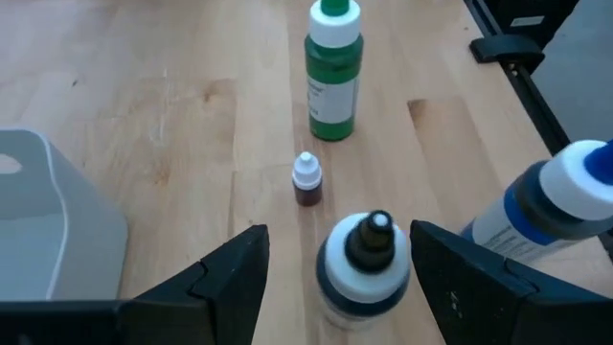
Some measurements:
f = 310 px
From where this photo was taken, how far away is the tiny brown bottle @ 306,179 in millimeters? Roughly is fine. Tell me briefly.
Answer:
Close to 182 millimeters.
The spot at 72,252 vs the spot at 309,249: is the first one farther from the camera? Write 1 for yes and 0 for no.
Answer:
0
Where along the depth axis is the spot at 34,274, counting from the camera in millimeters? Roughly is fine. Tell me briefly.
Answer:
Somewhere near 193 millimeters.
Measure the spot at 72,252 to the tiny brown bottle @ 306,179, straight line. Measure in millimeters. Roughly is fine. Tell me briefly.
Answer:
Best guess: 121 millimeters.
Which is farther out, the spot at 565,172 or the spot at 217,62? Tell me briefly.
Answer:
The spot at 217,62, by depth.
